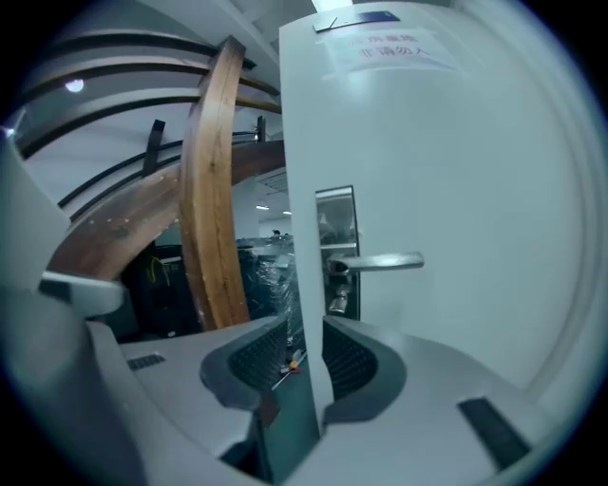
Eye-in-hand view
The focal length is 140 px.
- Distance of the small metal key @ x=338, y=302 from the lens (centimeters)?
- About 25.8 centimeters.
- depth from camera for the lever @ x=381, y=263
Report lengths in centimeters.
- 16.8 centimeters.
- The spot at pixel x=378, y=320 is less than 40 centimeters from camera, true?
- Yes.
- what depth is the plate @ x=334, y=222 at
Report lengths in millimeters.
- Looks like 245 millimeters.
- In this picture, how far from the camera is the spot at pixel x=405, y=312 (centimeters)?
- Roughly 21.7 centimeters from the viewpoint.
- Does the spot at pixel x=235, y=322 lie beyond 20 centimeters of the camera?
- Yes.
